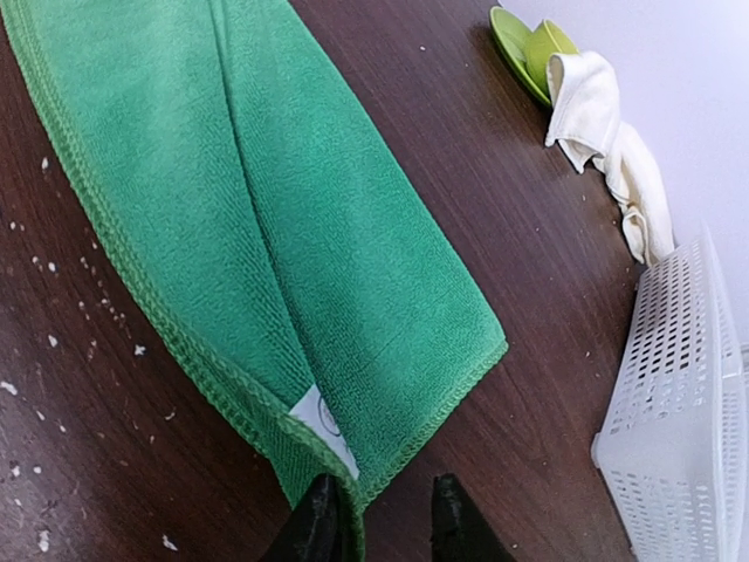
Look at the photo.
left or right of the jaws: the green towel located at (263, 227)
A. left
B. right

A. left

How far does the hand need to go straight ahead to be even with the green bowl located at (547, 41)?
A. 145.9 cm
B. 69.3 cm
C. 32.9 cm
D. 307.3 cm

C. 32.9 cm

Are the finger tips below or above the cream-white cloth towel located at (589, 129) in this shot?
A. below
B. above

A. below

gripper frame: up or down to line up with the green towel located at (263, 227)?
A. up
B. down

A. up

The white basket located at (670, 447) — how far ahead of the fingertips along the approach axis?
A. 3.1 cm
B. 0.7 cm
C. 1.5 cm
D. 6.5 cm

D. 6.5 cm

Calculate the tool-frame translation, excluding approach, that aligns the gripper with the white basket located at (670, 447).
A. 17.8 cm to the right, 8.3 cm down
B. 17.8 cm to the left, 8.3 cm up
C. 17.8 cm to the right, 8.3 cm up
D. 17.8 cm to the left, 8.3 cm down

A. 17.8 cm to the right, 8.3 cm down

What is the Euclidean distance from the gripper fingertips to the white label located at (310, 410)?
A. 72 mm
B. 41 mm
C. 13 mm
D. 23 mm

B. 41 mm

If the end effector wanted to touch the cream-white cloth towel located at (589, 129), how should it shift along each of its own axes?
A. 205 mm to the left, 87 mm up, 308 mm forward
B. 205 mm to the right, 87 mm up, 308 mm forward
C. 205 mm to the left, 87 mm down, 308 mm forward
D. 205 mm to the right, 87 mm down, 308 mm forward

B. 205 mm to the right, 87 mm up, 308 mm forward

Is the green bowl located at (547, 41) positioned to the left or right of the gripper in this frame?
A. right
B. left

A. right

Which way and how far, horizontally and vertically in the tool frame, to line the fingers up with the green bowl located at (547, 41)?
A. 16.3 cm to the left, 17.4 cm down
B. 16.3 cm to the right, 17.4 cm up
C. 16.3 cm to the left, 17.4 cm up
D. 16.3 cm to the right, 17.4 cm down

B. 16.3 cm to the right, 17.4 cm up

